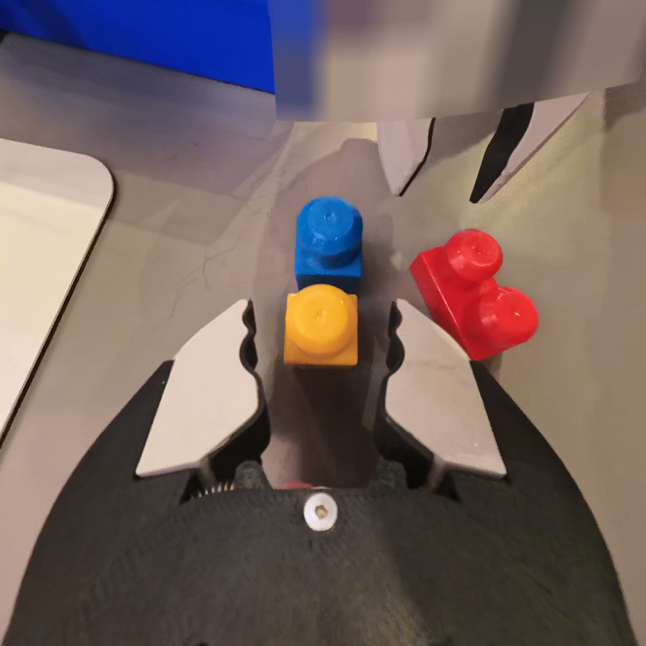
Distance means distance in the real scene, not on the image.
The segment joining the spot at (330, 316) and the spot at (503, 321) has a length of 78mm.
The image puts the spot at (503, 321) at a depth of 117mm.
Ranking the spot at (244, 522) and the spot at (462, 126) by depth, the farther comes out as the spot at (462, 126).
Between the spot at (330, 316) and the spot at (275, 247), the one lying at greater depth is the spot at (275, 247).
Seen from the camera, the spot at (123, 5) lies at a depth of 164mm.
